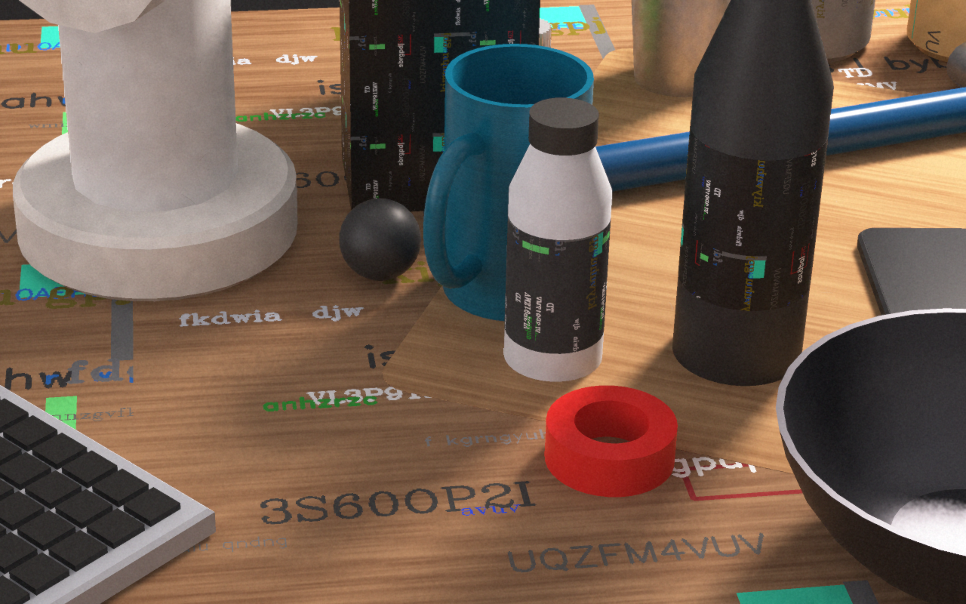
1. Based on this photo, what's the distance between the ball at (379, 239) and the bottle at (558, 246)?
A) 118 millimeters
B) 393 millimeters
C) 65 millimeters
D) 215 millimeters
A)
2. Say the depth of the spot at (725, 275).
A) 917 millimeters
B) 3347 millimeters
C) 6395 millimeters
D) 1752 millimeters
A)
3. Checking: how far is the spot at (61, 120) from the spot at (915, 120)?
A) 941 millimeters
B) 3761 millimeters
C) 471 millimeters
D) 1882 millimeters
C)
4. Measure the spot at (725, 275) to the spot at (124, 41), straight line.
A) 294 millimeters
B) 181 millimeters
A)
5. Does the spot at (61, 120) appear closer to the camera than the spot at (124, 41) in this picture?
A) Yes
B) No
B)
